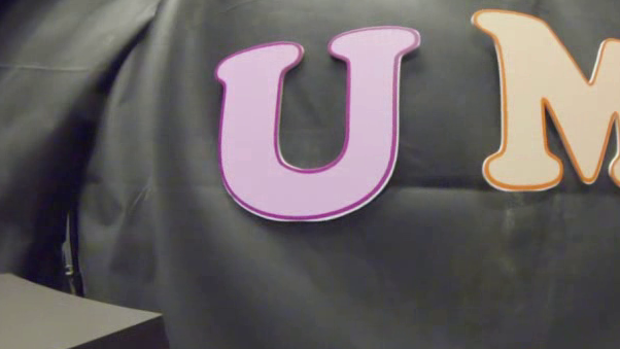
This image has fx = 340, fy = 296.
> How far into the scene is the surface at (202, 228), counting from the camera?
Its depth is about 17.5 in.
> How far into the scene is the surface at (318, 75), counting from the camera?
Its depth is about 16.8 in.
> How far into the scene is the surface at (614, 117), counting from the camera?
Its depth is about 12.0 in.
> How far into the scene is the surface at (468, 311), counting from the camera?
Its depth is about 12.9 in.
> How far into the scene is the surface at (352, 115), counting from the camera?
Its depth is about 15.7 in.
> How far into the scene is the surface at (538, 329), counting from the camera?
Its depth is about 11.7 in.
